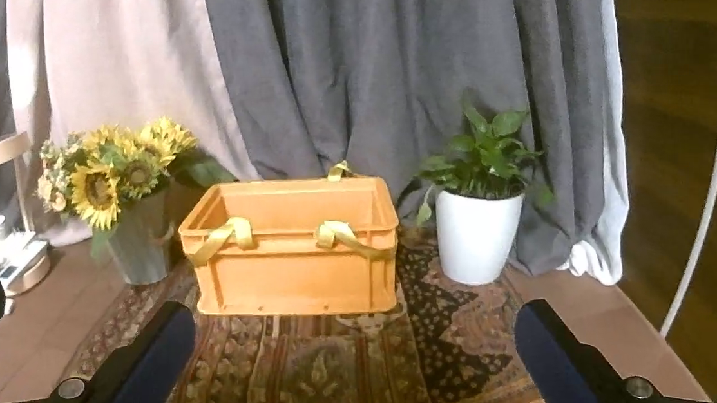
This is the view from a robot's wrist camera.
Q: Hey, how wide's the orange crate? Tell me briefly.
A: Somewhere near 286 mm.
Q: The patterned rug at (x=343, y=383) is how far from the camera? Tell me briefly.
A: About 430 mm from the camera.
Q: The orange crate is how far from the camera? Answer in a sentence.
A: The orange crate sits about 520 mm away.
